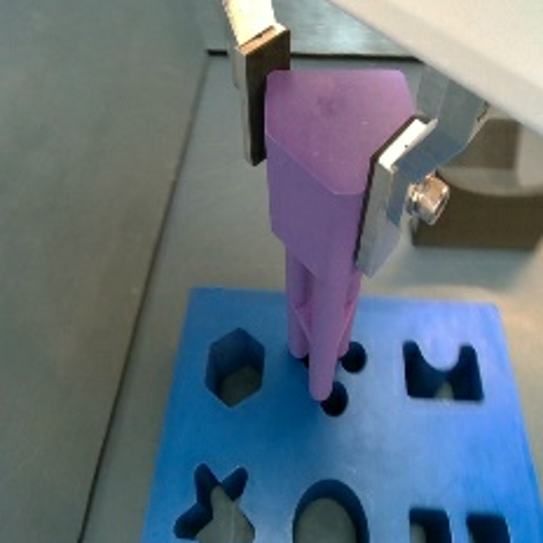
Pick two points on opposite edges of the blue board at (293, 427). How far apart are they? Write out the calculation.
Actual span ≈ 22.6 cm
Opposite edges: (165, 427), (523, 427)
Span in pixels = 523 - 165 = 358 px
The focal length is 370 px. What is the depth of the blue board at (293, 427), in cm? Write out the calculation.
Distance = focal length · actual span / span in pixels = 370 · 22.6 / 358 = 23.4 cm
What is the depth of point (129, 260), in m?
0.319
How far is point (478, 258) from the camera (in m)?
0.344
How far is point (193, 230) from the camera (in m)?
0.364
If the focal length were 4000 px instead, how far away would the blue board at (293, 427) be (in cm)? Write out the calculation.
Distance = focal length · actual span / span in pixels = 4000 · 22.6 / 358 = 252.5 cm
